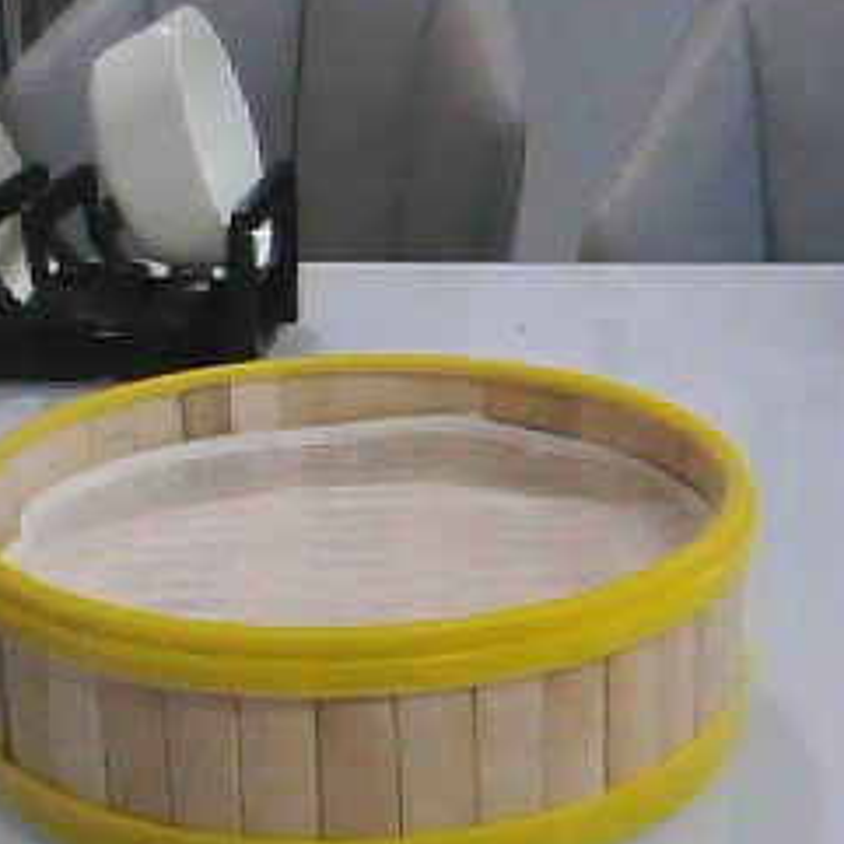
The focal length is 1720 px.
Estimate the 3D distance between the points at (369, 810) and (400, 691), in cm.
3.0
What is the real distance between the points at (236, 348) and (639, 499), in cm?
27.3
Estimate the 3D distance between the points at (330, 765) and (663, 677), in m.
0.086
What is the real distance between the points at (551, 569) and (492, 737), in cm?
12.4
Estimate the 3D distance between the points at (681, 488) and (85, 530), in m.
0.180
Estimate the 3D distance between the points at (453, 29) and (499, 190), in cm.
17.0
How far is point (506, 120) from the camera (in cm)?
141.5
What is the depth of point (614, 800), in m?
0.415
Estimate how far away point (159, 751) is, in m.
0.394
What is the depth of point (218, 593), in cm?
49.2
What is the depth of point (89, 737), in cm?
40.2
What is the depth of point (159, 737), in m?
0.393
